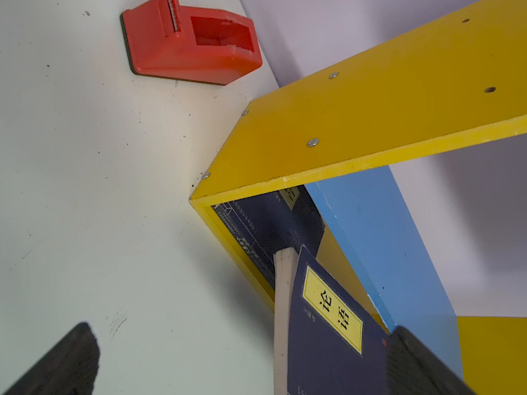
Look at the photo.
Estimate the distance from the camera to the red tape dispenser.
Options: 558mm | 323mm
323mm
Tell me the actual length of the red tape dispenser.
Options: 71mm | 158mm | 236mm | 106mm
158mm
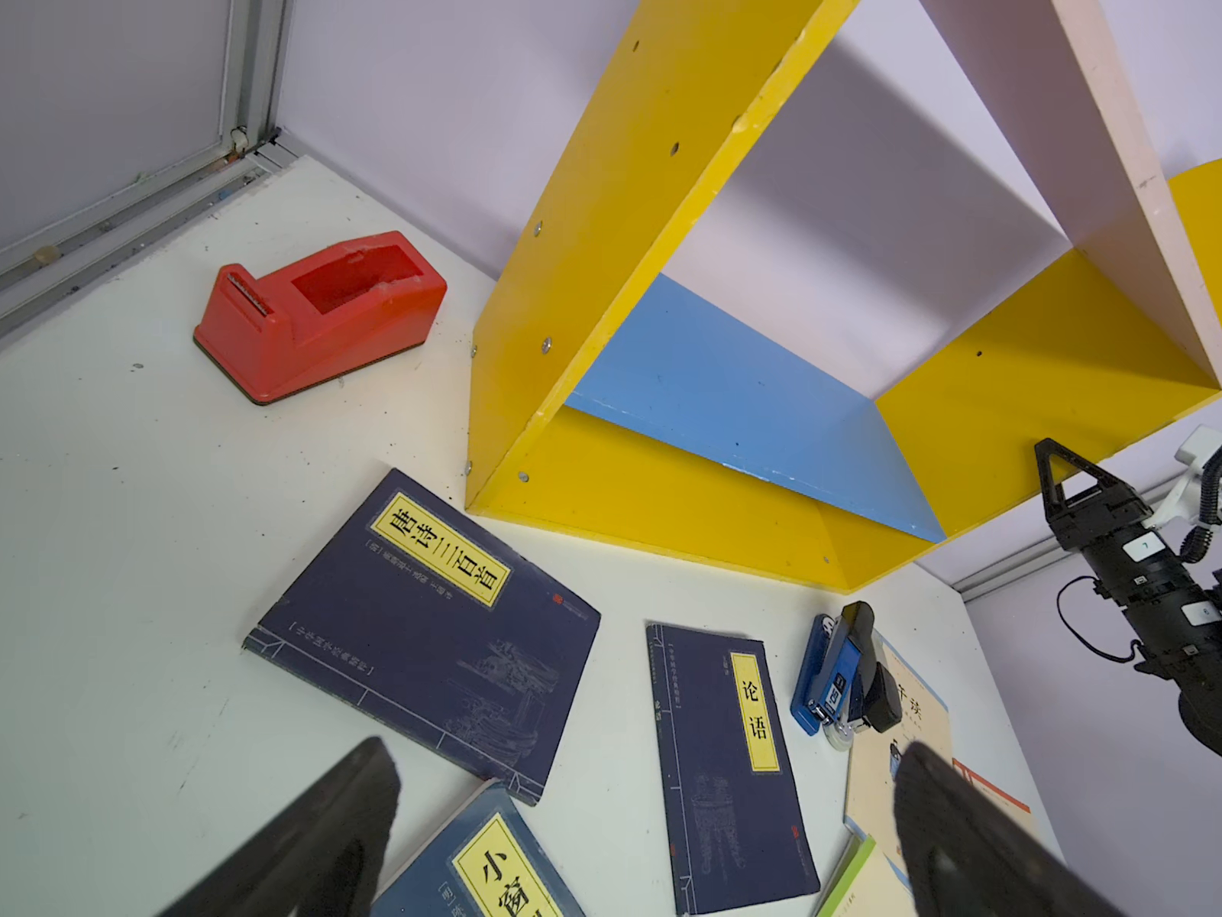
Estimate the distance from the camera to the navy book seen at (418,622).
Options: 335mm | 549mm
335mm
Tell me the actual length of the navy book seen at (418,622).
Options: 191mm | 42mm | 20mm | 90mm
191mm
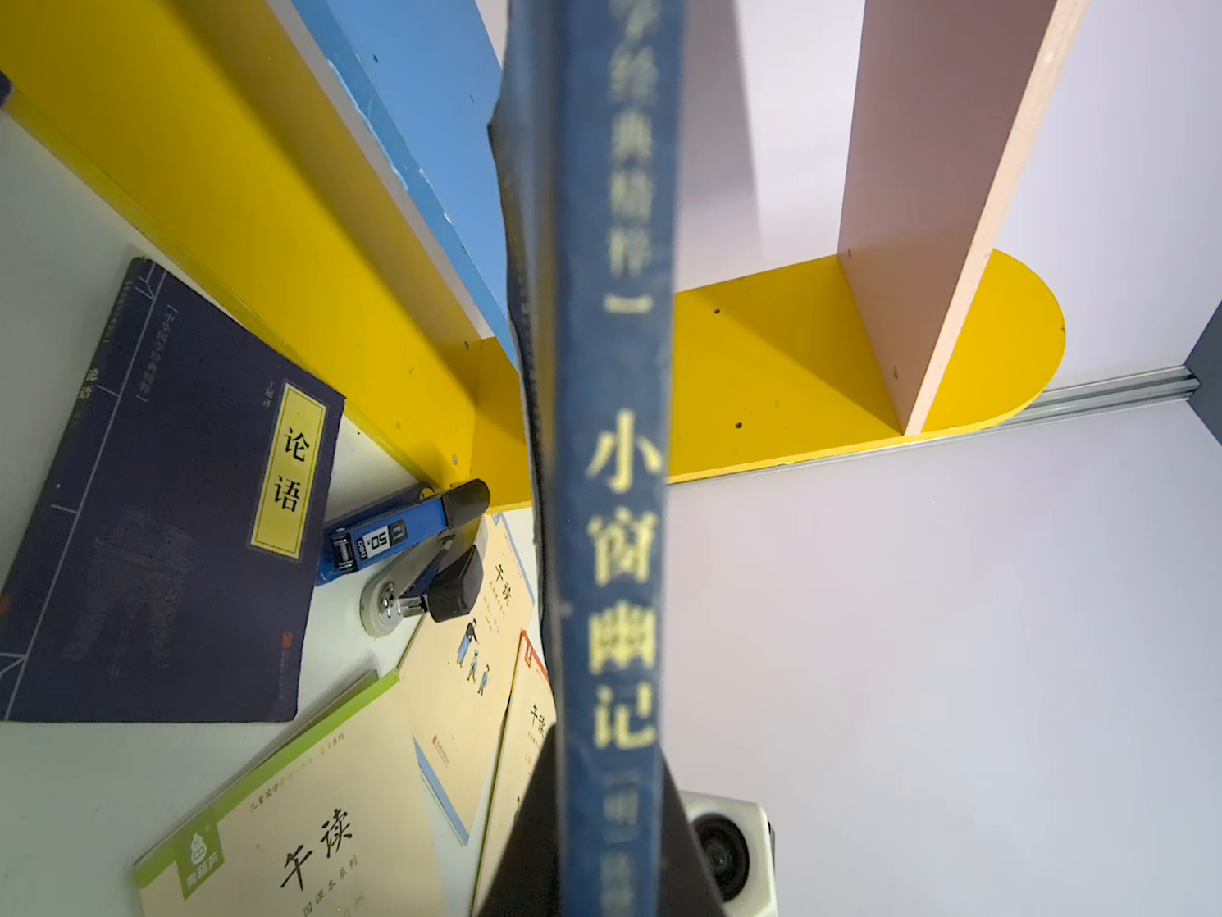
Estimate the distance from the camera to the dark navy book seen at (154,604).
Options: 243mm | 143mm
243mm
